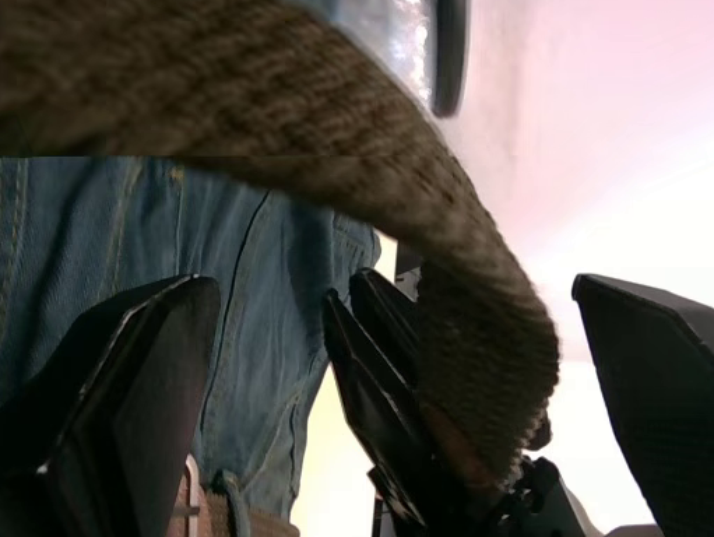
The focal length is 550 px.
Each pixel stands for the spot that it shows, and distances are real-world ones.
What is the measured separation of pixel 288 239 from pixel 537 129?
26.46 inches

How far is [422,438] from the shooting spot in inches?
5.27

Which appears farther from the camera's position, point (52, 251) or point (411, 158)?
point (52, 251)

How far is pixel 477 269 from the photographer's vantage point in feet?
0.283

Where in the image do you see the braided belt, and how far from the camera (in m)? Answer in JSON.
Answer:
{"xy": [348, 169], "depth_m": 0.064}

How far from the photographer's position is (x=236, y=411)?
0.314 metres

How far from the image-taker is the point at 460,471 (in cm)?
13.1

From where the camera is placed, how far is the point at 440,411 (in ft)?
0.418

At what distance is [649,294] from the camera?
0.084 meters

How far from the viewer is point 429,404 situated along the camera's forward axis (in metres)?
0.129

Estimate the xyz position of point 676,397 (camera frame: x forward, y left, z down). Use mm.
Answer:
(72, -43, 17)

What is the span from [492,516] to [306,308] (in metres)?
0.299

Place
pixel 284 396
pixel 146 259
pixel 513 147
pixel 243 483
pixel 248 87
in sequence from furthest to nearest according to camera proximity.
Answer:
pixel 513 147
pixel 284 396
pixel 243 483
pixel 146 259
pixel 248 87

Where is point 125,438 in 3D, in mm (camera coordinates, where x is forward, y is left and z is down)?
(65, 27, 20)

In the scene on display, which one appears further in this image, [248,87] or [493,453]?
[493,453]

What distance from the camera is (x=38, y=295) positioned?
169 millimetres

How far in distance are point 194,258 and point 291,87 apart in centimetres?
21.2

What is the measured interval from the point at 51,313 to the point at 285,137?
144 mm
